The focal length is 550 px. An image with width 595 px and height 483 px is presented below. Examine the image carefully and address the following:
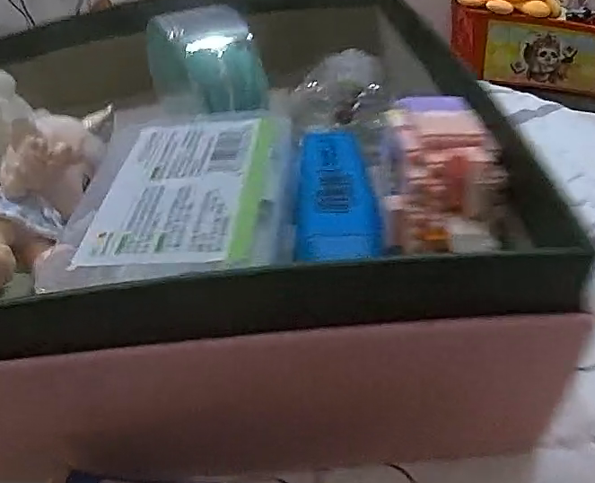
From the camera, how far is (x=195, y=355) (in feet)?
0.30

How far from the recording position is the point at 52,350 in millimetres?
92

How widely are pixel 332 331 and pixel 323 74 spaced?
6.73 inches

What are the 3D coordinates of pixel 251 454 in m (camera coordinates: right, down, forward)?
(-0.010, 0.045, 0.111)

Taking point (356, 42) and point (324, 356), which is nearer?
point (324, 356)

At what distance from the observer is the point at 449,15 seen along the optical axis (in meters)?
1.18

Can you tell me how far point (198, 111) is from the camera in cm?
20.8

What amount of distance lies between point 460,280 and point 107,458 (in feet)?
0.27

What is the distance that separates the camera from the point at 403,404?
0.338 feet

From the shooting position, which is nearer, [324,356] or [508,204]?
[324,356]

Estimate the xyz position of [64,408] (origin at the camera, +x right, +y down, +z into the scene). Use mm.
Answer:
(-47, 32, 99)

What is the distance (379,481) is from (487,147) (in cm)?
8.2

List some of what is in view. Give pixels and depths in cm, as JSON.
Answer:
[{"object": "pink box", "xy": [128, 405], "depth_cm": 10.0}, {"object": "red box", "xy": [544, 56], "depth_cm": 99.8}]

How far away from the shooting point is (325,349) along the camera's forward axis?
0.09 m

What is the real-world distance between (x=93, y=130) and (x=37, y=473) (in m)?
0.12

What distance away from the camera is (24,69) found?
0.922ft

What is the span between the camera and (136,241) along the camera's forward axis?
13.4 cm
